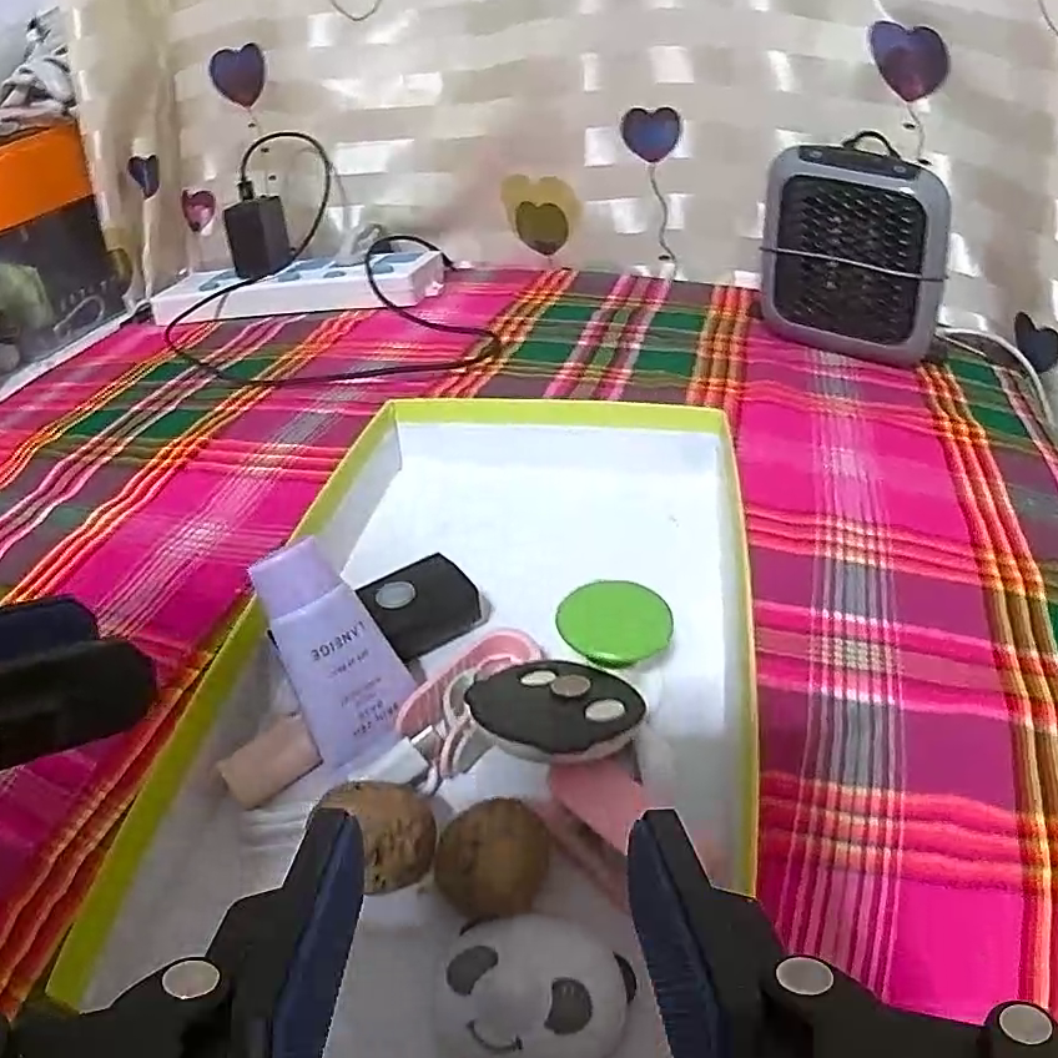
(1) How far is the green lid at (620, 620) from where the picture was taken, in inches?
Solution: 8.5in
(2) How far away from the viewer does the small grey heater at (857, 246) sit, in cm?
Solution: 37.8cm
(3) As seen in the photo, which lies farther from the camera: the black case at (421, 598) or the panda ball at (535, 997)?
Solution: the black case
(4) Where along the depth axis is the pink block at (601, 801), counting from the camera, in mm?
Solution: 179mm
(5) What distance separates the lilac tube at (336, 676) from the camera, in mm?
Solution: 205mm
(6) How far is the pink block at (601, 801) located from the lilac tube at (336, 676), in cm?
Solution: 7.8cm
